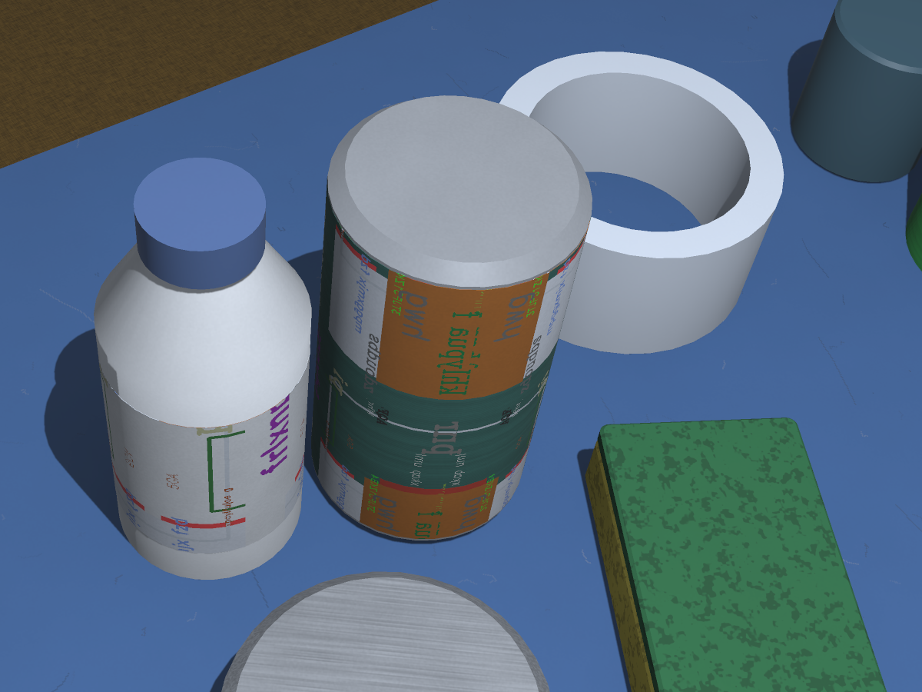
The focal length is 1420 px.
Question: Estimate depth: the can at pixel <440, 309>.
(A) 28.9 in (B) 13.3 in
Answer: B

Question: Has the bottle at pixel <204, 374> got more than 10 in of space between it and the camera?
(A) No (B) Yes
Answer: B

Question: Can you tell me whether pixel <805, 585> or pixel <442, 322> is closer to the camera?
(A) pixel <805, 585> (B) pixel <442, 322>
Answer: B

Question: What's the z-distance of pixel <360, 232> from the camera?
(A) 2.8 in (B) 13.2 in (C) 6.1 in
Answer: B

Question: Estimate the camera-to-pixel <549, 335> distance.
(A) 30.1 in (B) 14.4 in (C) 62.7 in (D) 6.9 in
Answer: B

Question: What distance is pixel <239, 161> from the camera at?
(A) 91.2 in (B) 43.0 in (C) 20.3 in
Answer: C

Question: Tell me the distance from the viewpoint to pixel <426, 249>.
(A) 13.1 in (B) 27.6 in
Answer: A

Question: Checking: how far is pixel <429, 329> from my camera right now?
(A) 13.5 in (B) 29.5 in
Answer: A

